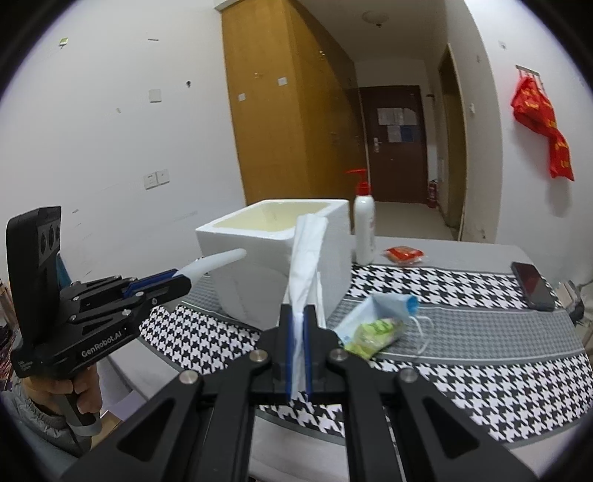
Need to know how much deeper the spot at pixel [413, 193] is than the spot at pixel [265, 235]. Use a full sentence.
Measured from the camera, the spot at pixel [413, 193] sits behind the spot at pixel [265, 235] by 3.15 m.

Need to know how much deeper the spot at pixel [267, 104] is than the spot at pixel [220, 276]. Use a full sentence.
Measured from the camera, the spot at pixel [267, 104] sits behind the spot at pixel [220, 276] by 1.03 m.

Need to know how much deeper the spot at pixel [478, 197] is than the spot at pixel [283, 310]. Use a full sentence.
Measured from the camera, the spot at pixel [478, 197] sits behind the spot at pixel [283, 310] by 1.17 m.

